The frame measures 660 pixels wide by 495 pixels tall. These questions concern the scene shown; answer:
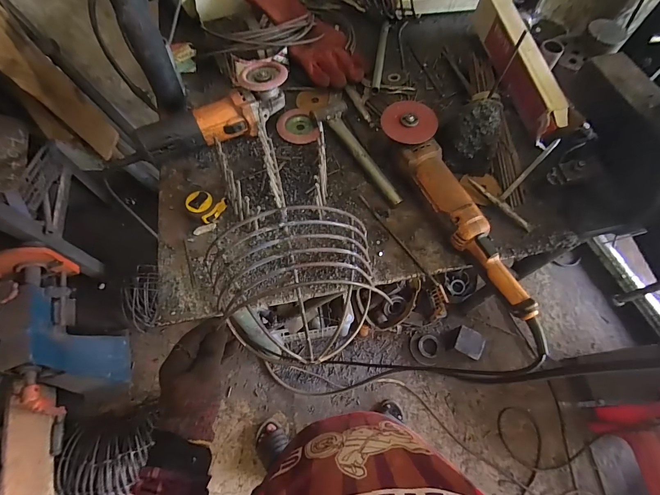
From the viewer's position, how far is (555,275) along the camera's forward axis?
141.2 centimetres

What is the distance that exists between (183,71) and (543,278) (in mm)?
1516

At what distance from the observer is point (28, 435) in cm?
98.1

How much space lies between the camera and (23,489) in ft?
3.076

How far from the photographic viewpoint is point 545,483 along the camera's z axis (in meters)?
1.129

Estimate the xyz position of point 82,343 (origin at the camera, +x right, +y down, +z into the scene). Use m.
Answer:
(-0.818, 0.316, 1.082)

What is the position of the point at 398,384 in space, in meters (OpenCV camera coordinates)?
(0.262, 0.528, 1.257)

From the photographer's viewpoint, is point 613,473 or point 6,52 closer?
point 6,52

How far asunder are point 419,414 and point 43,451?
1.238 meters

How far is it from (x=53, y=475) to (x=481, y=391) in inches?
57.60

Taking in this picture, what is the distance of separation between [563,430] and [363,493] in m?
1.305

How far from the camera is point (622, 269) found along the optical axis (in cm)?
136.5

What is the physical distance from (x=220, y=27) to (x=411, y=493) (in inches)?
35.63

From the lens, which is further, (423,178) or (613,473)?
(613,473)

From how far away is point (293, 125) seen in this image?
633mm

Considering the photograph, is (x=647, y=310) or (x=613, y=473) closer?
(x=613, y=473)

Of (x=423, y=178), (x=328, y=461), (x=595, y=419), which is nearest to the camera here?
(x=328, y=461)

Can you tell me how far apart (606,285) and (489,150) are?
1.298 m

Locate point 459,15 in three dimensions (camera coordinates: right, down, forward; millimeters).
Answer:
(305, -547, 772)

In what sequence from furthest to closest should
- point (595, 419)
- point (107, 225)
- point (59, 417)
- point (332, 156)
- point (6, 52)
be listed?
point (107, 225), point (595, 419), point (59, 417), point (6, 52), point (332, 156)

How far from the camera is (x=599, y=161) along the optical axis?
0.532 meters

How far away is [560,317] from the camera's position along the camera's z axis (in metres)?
1.357

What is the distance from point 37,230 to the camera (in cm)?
104.7
